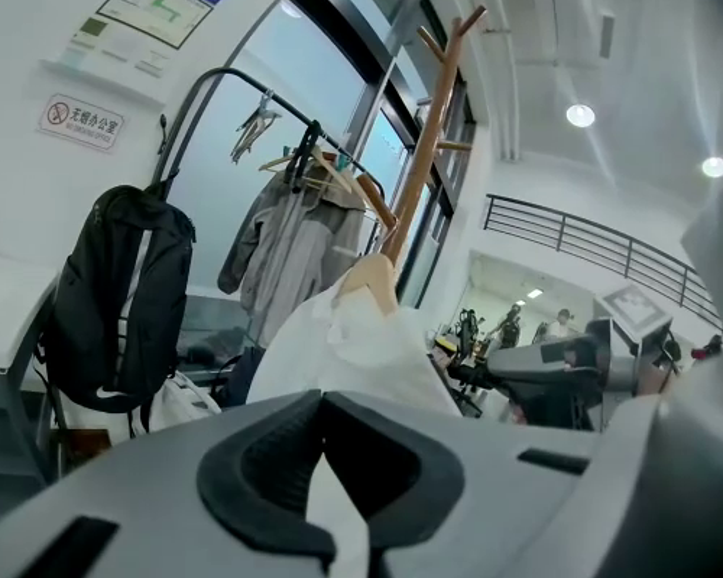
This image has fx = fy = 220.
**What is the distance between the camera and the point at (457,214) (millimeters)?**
3597

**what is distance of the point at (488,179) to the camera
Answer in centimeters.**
417.5

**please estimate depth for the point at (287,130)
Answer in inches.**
37.6

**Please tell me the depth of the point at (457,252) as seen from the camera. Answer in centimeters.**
354.7

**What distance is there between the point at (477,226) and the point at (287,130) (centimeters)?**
439.9

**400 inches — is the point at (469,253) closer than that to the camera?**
Yep.

